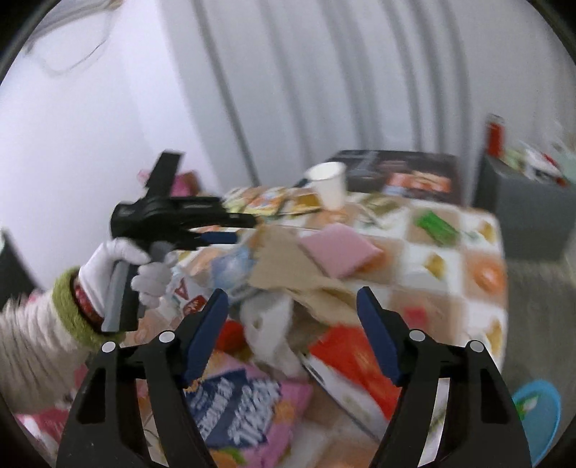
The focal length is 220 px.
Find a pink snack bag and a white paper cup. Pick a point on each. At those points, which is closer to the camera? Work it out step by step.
Pink snack bag: pixel (244, 413), depth ≈ 15.5 cm
White paper cup: pixel (327, 178), depth ≈ 43.9 cm
Depths: 15.5 < 43.9
Answer: pink snack bag
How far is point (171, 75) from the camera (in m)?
0.830
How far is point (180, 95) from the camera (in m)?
0.902
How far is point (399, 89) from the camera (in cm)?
66.9
